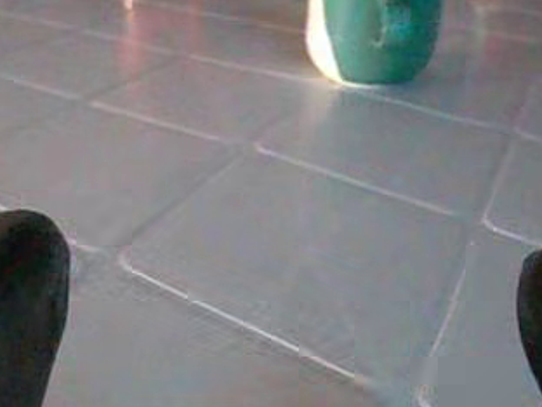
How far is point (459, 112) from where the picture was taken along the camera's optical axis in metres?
0.383

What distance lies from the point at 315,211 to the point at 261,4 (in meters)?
0.385

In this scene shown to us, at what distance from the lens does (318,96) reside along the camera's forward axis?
0.393m

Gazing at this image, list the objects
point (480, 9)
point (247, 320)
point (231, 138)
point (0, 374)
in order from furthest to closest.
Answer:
1. point (480, 9)
2. point (231, 138)
3. point (247, 320)
4. point (0, 374)

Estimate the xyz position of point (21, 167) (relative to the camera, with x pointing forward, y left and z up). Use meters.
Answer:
(0.296, 0.106, 0.015)

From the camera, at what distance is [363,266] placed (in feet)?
0.779

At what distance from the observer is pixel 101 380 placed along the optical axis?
0.180 meters

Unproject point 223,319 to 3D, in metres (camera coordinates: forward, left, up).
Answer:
(0.207, 0.014, -0.034)

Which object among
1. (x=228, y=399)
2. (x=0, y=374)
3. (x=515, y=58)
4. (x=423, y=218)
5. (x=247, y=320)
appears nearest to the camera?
(x=0, y=374)

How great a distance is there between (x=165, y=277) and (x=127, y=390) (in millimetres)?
54

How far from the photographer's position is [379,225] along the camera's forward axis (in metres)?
0.264

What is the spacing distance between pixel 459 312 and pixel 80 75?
28.4 cm

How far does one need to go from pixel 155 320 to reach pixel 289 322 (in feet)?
0.129

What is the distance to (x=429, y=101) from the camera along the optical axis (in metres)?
0.396

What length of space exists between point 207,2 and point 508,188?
0.384m

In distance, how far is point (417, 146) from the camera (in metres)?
0.335

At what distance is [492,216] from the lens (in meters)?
0.275

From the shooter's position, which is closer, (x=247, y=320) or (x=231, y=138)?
(x=247, y=320)

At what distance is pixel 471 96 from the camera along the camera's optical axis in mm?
406

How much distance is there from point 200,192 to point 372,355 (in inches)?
4.44

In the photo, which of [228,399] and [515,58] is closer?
[228,399]

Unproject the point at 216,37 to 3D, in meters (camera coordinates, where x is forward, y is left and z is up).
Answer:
(0.506, 0.039, 0.119)

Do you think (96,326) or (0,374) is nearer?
(0,374)
